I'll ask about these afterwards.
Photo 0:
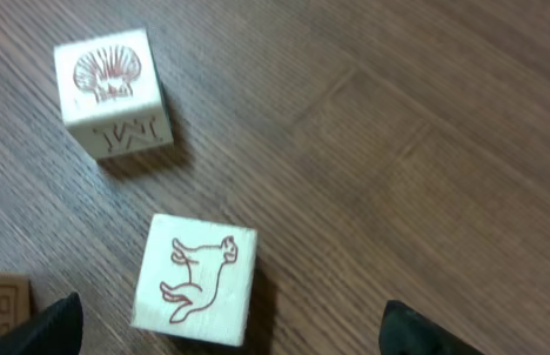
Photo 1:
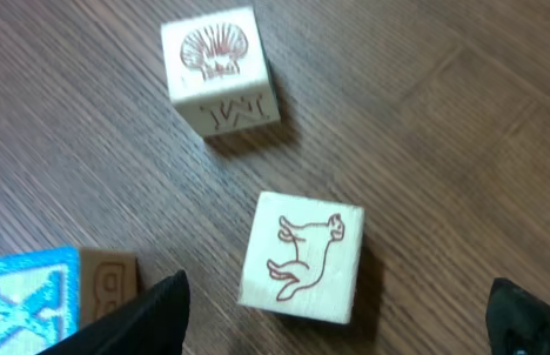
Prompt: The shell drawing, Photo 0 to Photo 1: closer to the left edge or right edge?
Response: right edge

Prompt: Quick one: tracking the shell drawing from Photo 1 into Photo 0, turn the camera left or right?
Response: left

